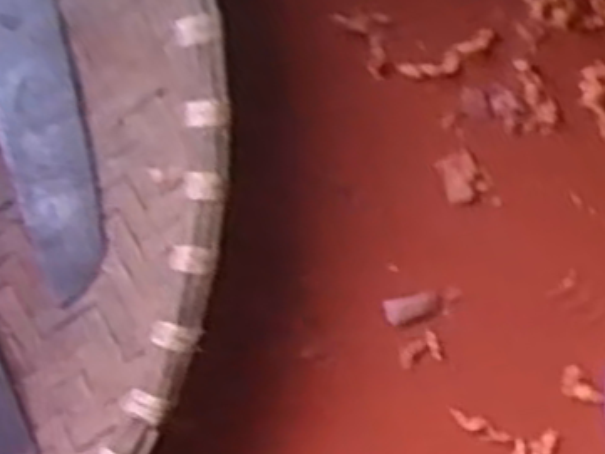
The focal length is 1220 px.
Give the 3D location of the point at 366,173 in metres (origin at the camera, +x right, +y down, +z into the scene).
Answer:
(0.016, -0.014, 0.314)

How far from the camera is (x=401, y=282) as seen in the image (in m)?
0.315

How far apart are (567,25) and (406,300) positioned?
80 millimetres

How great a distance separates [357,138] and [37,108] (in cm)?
7.9

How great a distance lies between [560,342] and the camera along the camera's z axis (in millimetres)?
317

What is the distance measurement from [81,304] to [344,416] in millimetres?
73

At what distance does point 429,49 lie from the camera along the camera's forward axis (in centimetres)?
31.4

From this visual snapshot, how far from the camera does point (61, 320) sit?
0.300m

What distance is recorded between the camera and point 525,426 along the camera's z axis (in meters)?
0.318

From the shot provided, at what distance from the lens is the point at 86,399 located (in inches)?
11.66

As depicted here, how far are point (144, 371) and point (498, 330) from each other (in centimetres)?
9.5

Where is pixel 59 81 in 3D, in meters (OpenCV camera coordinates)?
(-0.058, -0.035, 0.300)

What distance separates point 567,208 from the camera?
0.318 metres

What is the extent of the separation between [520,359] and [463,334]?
0.054 ft

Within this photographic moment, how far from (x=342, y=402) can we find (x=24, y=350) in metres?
0.081

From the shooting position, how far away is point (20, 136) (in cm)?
30.0

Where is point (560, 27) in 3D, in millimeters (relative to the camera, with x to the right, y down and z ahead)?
(65, -50, 312)

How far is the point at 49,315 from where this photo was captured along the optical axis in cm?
30.0
